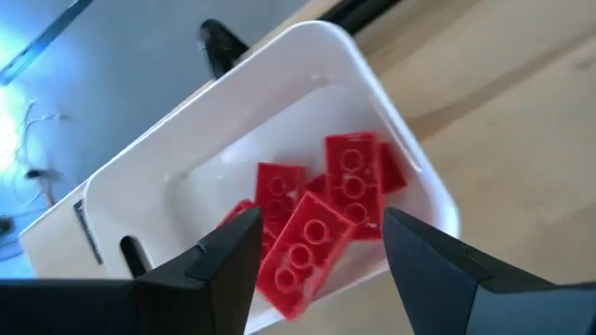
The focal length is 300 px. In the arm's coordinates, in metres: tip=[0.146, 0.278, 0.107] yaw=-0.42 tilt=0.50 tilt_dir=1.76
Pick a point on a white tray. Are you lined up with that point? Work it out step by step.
White tray: pixel (301, 94)
Where the gripper would land: (353, 209)
Offset right in the picture ≈ -0.044 m
Offset up in the picture ≈ 0.083 m
Picture right, in the arm's axes = (cos(yaw), sin(yaw)) = (cos(-0.42), sin(-0.42)) = (0.913, -0.408)
Picture up, in the arm's axes = (-sin(yaw), cos(yaw)) = (0.408, 0.913)
Move = offset right × picture right + offset up × picture up = -0.044 × (0.913, -0.408) + 0.083 × (0.408, 0.913) = (-0.006, 0.094) m
Goal = tip + move = (0.146, 0.278) + (-0.006, 0.094) = (0.140, 0.372) m
Distance to move = √((-0.006)² + 0.094²) = 0.094 m
Lined up (within 0.02 m)? 0.094 ≥ 0.02, so no
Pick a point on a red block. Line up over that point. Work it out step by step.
Red block: pixel (313, 240)
Where the gripper would land: (353, 209)
Offset right in the picture ≈ -0.019 m
Offset up in the picture ≈ -0.016 m
Picture right, in the arm's axes = (cos(yaw), sin(yaw)) = (cos(-0.42), sin(-0.42)) = (0.913, -0.408)
Picture up, in the arm's axes = (-sin(yaw), cos(yaw)) = (0.408, 0.913)
Move = offset right × picture right + offset up × picture up = -0.019 × (0.913, -0.408) + (-0.016) × (0.408, 0.913) = (-0.024, -0.007) m
Goal = tip + move = (0.146, 0.278) + (-0.024, -0.007) = (0.122, 0.271) m
Distance to move = √((-0.024)² + (-0.007)²) = 0.025 m
Lined up already (within 0.02 m)? 0.025 ≥ 0.02, so no
